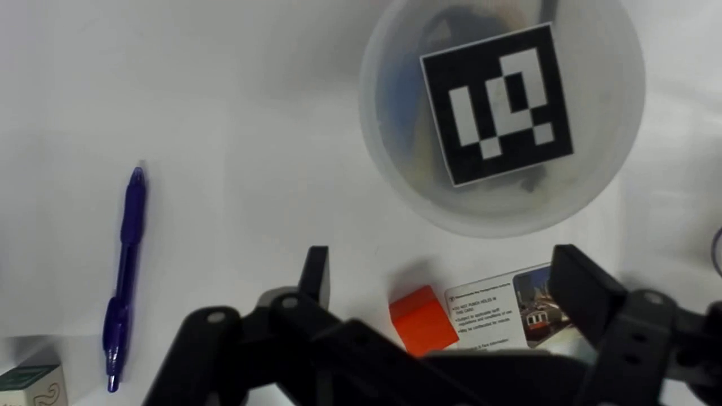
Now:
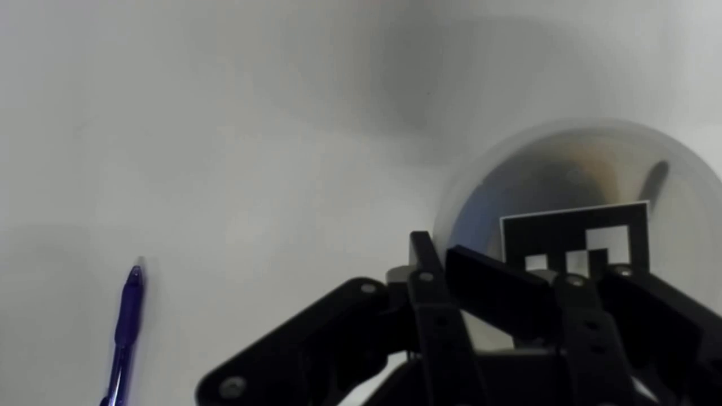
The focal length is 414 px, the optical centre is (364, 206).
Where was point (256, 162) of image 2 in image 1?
[250, 63]
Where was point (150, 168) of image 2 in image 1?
[147, 73]
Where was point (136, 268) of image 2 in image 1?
[138, 170]
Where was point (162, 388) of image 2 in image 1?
[167, 287]
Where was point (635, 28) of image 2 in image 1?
out of view
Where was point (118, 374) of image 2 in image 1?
[125, 273]
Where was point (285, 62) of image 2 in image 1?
out of view
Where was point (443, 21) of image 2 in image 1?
out of view
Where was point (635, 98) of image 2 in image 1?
out of view
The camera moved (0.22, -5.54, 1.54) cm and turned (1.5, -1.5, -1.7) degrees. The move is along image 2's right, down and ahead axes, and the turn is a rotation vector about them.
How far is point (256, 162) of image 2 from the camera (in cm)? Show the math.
Same point in image 1: (250, 63)
Lens distortion: small
Corrected for the turn = (250, 63) rotated by (-1.5, 1.5, 1.7) degrees = (267, 73)
Disparity in y = 73 - 162 = -89 px
Pixels from centre = 73 - 206 = -133 px
Depth = (focal length × move down - pixels from centre × move ahead) / disparity = (414 × (-5.54) - (-133) × 1.54) / (-89) = (-2293.56 - (-204.82)) / (-89) = -2088.74 / (-89) = 23.5 cm
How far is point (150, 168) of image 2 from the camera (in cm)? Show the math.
Same point in image 1: (147, 73)
Lens distortion: small
Corrected for the turn = (147, 73) rotated by (-1.5, 1.5, 1.7) degrees = (166, 80)
Disparity in y = 80 - 168 = -88 px
Pixels from centre = 80 - 206 = -126 px
Depth = (focal length × move down - pixels from centre × move ahead) / disparity = (414 × (-5.54) - (-126) × 1.54) / (-88) = (-2293.56 - (-194.04)) / (-88) = -2099.52 / (-88) = 23.9 cm
